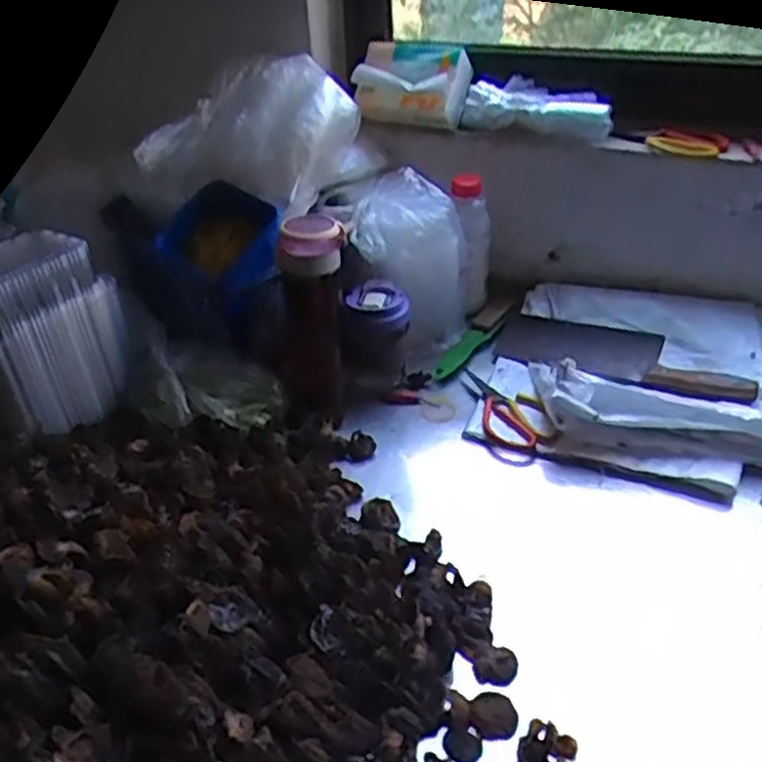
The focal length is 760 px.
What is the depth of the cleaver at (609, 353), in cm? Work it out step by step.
Edges: (502, 330), (755, 382)
Actual size ≈ 33.0 cm
Size in pixels = √((755 − 502)² + (382 − 330)²) = 258 px
Distance from the camera = focal length × actual size ÷ size in pixels = 760 × 33.0 ÷ 258 = 97.2 cm
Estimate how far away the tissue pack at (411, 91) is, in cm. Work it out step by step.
Edges: (350, 79), (471, 79)
Actual size ≈ 16.3 cm
Size in pixels = 471 − 350 = 121 px
Distance from the camera = focal length × actual size ÷ size in pixels = 760 × 16.3 ÷ 121 = 102.4 cm
